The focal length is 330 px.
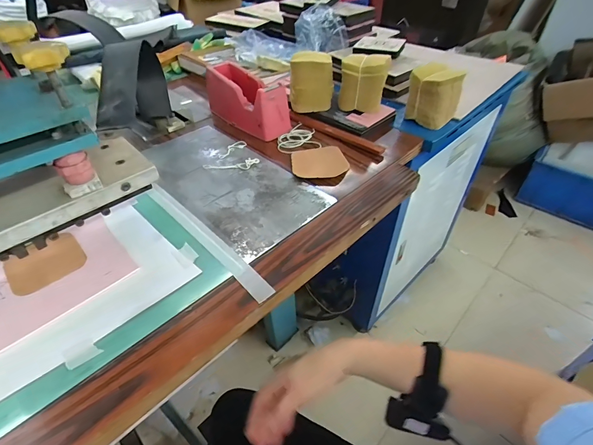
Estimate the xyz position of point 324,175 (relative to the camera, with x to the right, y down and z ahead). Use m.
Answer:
(0.045, -0.076, 0.541)

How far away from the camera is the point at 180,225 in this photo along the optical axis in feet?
1.517

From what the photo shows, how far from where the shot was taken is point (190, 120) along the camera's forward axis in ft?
2.266

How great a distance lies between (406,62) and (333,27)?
0.192 meters

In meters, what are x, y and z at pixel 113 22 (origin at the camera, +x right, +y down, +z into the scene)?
(-1.004, -1.098, 1.822)

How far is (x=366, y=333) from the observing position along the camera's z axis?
1.159 meters

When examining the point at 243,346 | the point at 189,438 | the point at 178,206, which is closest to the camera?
the point at 178,206

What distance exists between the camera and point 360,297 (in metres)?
1.030

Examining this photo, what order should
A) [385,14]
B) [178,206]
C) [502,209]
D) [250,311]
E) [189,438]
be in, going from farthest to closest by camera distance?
[385,14] > [502,209] > [189,438] > [178,206] > [250,311]

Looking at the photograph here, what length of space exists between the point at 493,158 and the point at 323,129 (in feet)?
5.251

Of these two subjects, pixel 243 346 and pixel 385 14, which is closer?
pixel 243 346

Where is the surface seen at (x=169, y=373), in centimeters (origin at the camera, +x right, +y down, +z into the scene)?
(-12.4, 14.8, 32.4)

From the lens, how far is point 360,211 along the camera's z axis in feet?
1.613

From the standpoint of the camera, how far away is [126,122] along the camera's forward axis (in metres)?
0.464

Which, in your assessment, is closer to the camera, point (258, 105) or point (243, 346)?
point (258, 105)

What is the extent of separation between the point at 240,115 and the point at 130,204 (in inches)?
10.74

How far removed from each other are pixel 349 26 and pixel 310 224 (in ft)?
2.182

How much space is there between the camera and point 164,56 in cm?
88.9

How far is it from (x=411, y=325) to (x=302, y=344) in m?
0.499

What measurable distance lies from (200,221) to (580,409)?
455 millimetres

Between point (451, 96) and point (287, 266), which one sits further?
point (451, 96)

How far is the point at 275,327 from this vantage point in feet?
3.493

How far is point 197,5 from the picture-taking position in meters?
1.944
